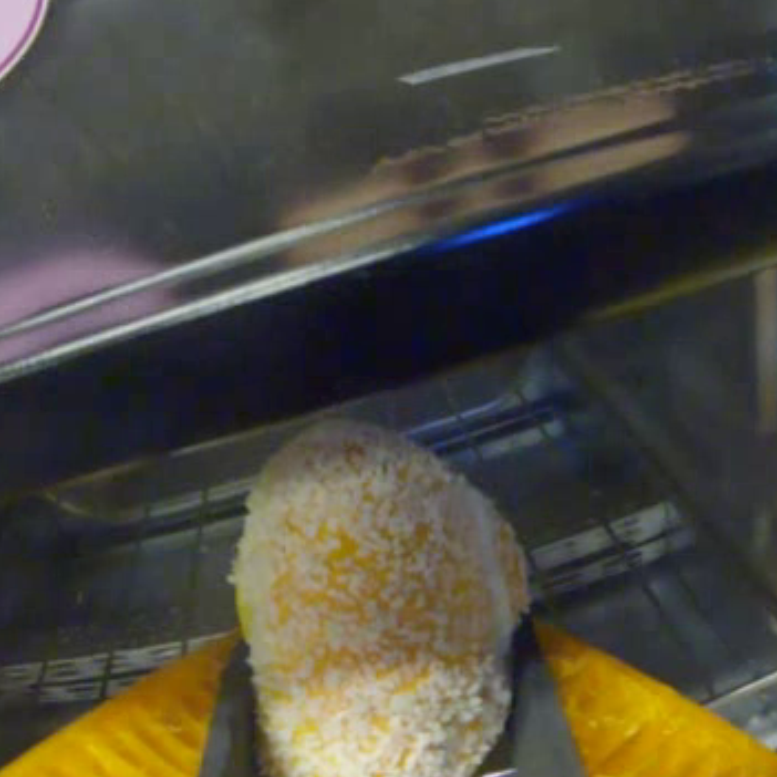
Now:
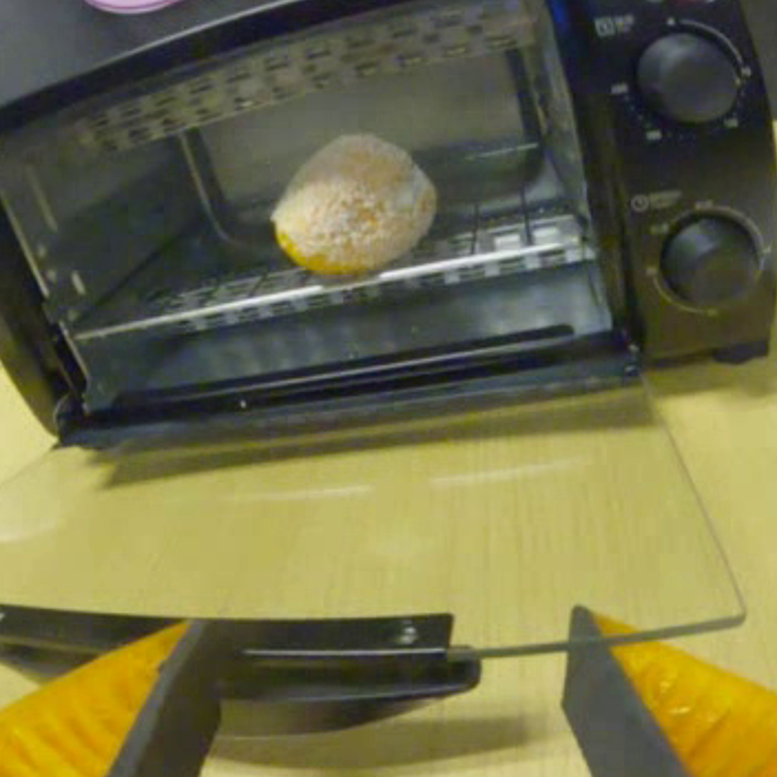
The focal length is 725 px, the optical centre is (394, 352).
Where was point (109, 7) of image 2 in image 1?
out of view
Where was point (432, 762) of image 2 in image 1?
out of view
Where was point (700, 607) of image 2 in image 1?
out of view
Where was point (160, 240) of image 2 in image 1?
out of view
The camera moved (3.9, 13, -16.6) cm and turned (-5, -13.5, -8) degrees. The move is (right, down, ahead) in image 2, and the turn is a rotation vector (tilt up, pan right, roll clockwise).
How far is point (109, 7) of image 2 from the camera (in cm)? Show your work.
Match in image 1: out of view, so can't triangulate
Depth by eye ≈ 70.3 cm
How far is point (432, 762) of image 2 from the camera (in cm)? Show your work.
Match in image 1: out of view, so can't triangulate
Depth by eye ≈ 16.2 cm
